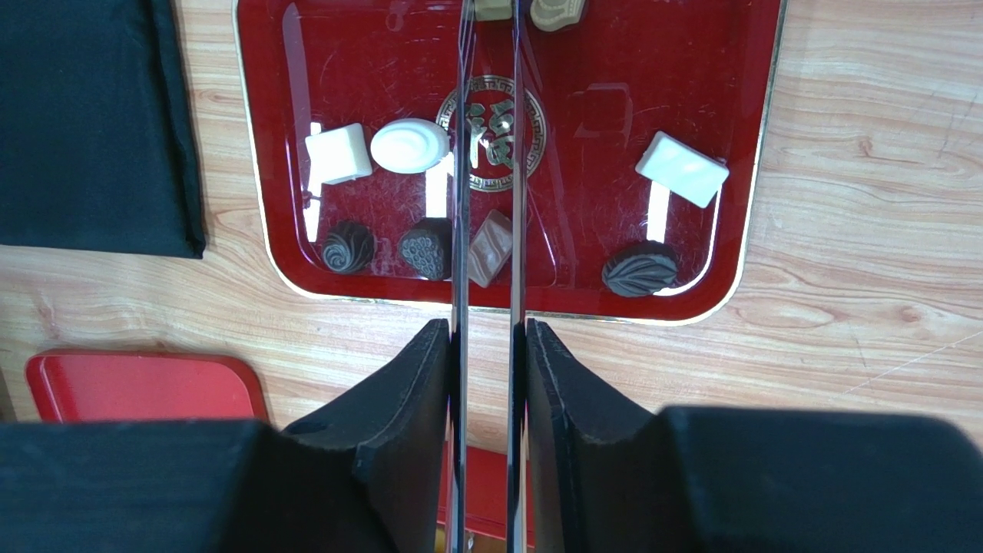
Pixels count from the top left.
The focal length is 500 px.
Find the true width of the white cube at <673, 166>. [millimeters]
approx. 20 millimeters
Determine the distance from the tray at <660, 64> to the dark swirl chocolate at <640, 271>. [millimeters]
approx. 94 millimeters
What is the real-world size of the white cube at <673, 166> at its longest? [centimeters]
approx. 3.8 centimeters
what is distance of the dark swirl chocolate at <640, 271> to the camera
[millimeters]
approx. 235 millimeters
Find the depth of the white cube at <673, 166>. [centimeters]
approx. 22.5 centimeters
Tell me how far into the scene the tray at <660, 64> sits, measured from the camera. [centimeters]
approx. 21.9 centimeters
